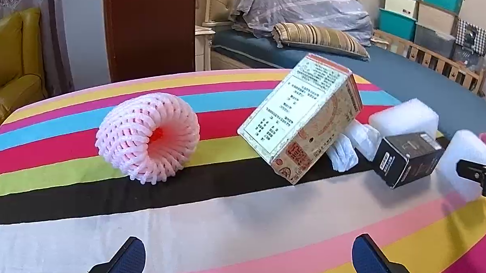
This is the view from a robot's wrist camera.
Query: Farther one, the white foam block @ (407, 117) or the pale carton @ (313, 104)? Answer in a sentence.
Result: Measured from the camera, the farther of the white foam block @ (407, 117) and the pale carton @ (313, 104) is the white foam block.
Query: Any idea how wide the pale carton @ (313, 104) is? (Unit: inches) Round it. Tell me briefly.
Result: The breadth of the pale carton @ (313, 104) is about 3 inches.
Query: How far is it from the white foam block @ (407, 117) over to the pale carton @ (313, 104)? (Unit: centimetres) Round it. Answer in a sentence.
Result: The pale carton @ (313, 104) lies at a distance from the white foam block @ (407, 117) of about 17 centimetres.
